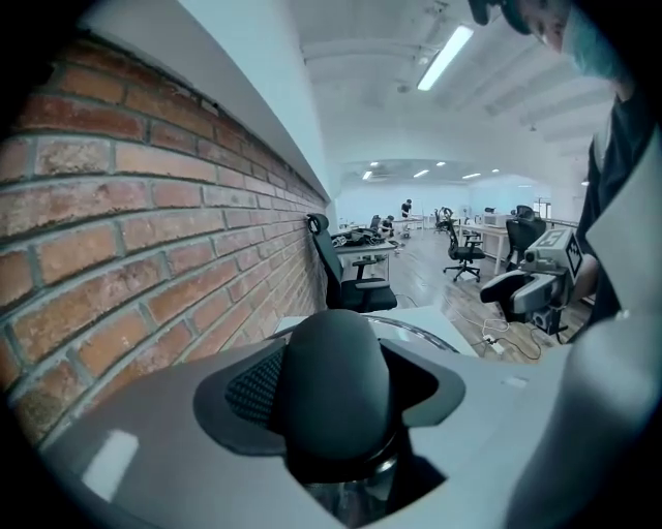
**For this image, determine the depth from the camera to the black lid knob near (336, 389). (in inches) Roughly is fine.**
The z-distance from the camera to the black lid knob near (336, 389) is 3 in.

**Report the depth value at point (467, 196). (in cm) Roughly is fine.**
In camera coordinates, point (467, 196) has a depth of 432 cm.

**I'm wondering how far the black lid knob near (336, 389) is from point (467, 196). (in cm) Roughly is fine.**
The segment joining point (467, 196) and the black lid knob near (336, 389) has a length of 703 cm.

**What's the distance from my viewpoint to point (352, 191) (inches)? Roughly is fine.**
Seen from the camera, point (352, 191) lies at a depth of 213 in.

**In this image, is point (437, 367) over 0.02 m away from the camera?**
Yes.

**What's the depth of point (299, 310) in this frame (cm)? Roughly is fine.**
Looking through the camera, point (299, 310) is about 82 cm away.

